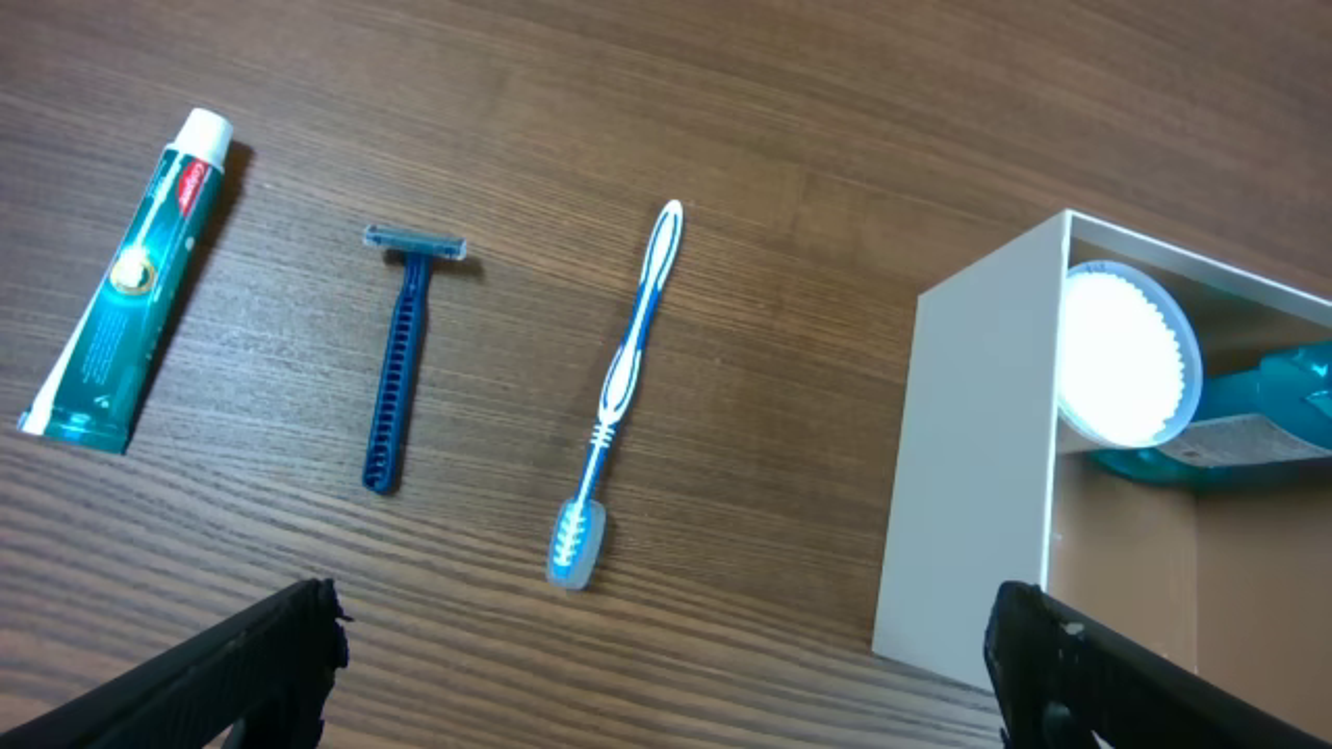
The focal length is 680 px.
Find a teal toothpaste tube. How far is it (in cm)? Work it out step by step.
Position in the image: (86, 404)
Opposite edges: (68, 441), (230, 138)
Apparent size = √((230 − 68)² + (441 − 138)²) = 344 px
Real size ≈ 13.8 cm
Distance from the camera = focal length × real size / apparent size = 680 × 13.8 / 344 = 27.3 cm
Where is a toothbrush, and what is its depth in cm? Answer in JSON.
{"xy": [579, 523], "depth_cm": 27.5}
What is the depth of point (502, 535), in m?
0.288
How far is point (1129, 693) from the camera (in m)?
0.067
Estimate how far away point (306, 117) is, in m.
0.311
